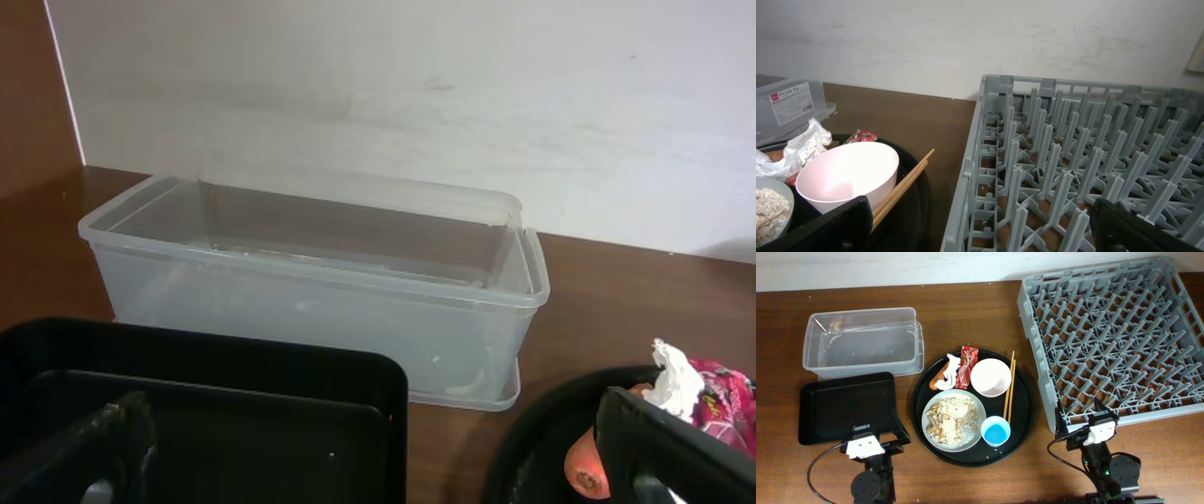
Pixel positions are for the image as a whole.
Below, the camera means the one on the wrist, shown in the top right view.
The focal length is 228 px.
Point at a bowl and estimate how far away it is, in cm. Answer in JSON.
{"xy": [847, 174], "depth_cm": 33.4}
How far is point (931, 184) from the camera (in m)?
0.35
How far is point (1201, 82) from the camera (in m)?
0.52
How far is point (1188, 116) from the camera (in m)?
0.50
